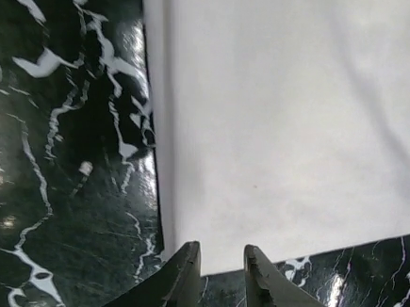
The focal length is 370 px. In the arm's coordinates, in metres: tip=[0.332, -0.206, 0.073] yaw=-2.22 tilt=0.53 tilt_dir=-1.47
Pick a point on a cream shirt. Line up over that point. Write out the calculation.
Cream shirt: at (329, 119)
Where the gripper would land: (181, 194)
Gap right in the image ~ 0.086 m
Gap up in the image ~ 0.032 m
Image right, in the arm's axes = (cos(yaw), sin(yaw)) = (cos(-2.22), sin(-2.22)) = (-0.605, -0.797)
Image up, in the arm's axes = (-sin(yaw), cos(yaw)) = (0.797, -0.605)
Move = gap right * image right + gap up * image up = 0.086 * (-0.605, -0.797) + 0.032 * (0.797, -0.605) = (-0.027, -0.088) m
New position = tip + move = (0.332, -0.206) + (-0.027, -0.088) = (0.305, -0.294) m
Distance to move = sqrt((-0.027)**2 + (-0.088)**2) = 0.092 m
Lined up to begin with (within 0.02 m)? 0.092 >= 0.02, so no
